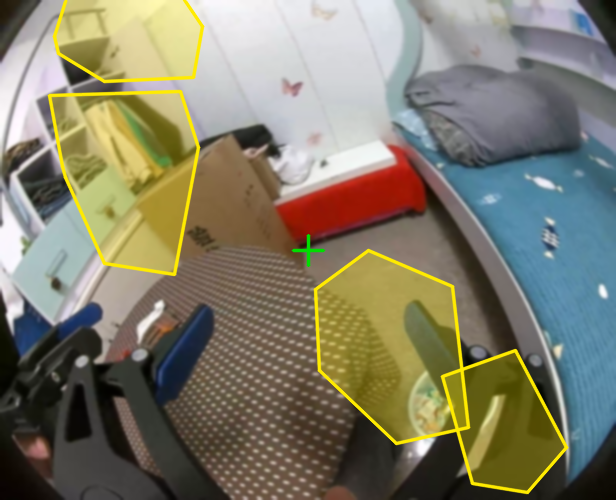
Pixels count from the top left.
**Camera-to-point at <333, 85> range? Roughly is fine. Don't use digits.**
One hundred fifteen centimetres

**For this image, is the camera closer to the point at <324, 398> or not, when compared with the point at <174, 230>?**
Yes

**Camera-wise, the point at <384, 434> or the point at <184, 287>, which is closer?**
The point at <384, 434>

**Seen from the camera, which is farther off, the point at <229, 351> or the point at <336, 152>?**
The point at <336, 152>

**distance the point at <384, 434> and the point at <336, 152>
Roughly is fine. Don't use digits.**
One hundred forty-two centimetres

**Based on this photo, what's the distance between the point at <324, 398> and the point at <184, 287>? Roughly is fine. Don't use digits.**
Thirty-six centimetres

